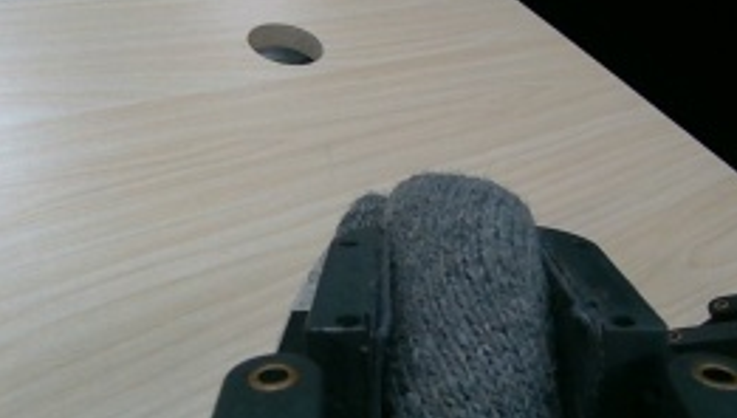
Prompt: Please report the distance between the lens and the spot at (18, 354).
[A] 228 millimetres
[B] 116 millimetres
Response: A

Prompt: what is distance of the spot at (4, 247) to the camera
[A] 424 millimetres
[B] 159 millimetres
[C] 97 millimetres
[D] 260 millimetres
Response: D

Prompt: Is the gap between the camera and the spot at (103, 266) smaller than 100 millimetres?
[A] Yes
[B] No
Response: B

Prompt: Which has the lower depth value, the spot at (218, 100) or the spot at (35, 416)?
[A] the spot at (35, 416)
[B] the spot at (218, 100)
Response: A

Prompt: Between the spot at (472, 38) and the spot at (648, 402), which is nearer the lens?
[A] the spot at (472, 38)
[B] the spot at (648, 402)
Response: B

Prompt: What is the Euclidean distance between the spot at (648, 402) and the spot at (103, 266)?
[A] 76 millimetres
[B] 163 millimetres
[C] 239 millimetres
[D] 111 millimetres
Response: C

